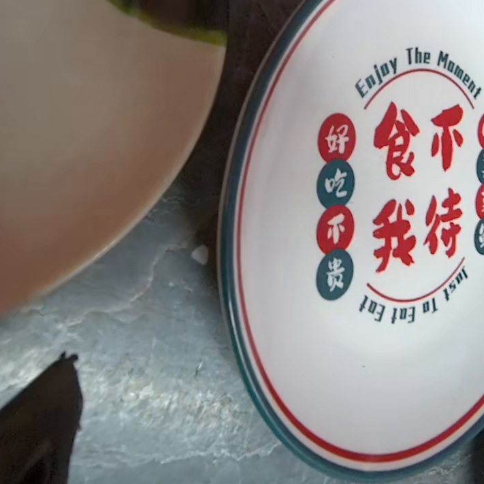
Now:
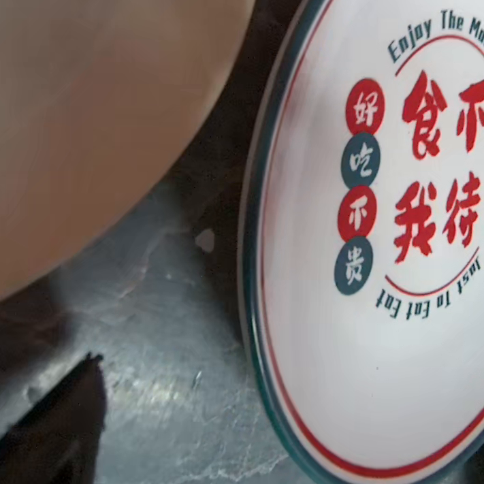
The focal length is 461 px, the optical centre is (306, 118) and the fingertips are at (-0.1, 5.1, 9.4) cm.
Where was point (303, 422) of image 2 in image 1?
[291, 412]
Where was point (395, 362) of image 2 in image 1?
[383, 361]
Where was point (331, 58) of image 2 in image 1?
[299, 98]
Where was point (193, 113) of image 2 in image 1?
[176, 155]
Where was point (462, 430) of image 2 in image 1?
[456, 421]
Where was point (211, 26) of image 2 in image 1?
[188, 88]
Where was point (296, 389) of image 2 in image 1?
[282, 383]
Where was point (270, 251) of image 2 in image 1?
[248, 264]
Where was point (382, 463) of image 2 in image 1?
[373, 449]
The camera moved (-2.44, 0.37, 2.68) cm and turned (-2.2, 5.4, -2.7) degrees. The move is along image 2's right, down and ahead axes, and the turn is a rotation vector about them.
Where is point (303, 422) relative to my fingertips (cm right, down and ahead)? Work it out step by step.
Same point in image 1: (291, 412)
Lens distortion: small
With the camera's turn undone = (291, 412) rotated by (2.2, -5.4, 2.7) degrees = (235, 388)
Shift in x = 235 − 303 = -68 px
Pixels from centre = 235 − 306 = -71 px
Depth = (focal length × move right − pixels from centre × move ahead) / shift = (461 × (-2.44) − (-71) × 2.68) / (-68) = (-1124.84 − (-190.28)) / (-68) = -934.56 / (-68) = 13.7 cm
Right of the camera ≈ -0.1 cm
Down from the camera ≈ 8.5 cm
From the fingertips = (right, down, depth) − fingertips = (-0.1, 8.5, 13.7) − (-0.1, 5.1, 9.4) = (0.0, 3.4, 4.3) cm
Is that point where the fingertips would close? no
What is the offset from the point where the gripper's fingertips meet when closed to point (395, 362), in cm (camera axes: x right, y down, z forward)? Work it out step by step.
Same point in image 1: (383, 361)
Lens distortion: small
With the camera's turn undone = (383, 361) rotated by (2.2, -5.4, 2.7) degrees = (327, 339)
Shift in x = 327 − 395 = -68 px
Pixels from centre = 327 − 306 = 21 px
Depth = (focal length × move right − pixels from centre × move ahead) / shift = (461 × (-2.44) − 21 × 2.68) / (-68) = (-1124.84 − 56.28) / (-68) = -1181.12 / (-68) = 17.4 cm
Right of the camera ≈ 3.4 cm
Down from the camera ≈ 8.6 cm
From the fingertips = (right, down, depth) − fingertips = (3.4, 8.6, 17.4) − (-0.1, 5.1, 9.4) = (3.5, 3.5, 8.0) cm
Is that point where the fingertips would close? no
